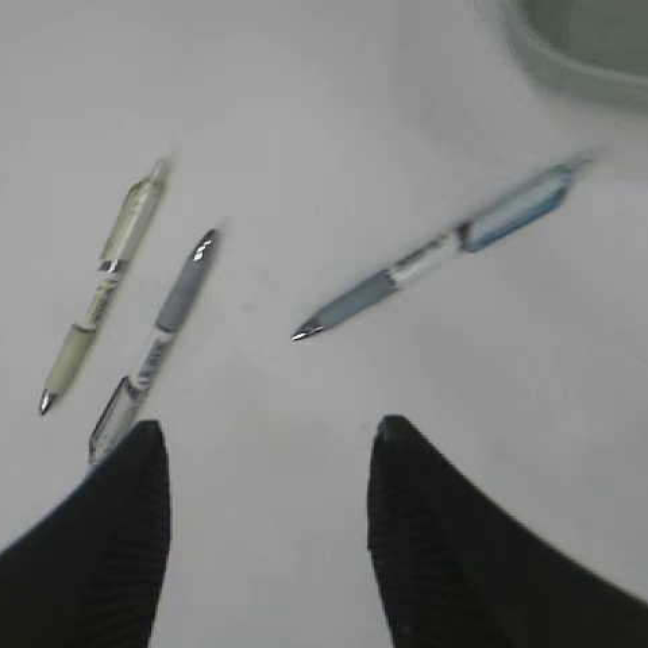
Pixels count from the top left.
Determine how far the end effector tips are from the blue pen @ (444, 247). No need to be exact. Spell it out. Twenty centimetres
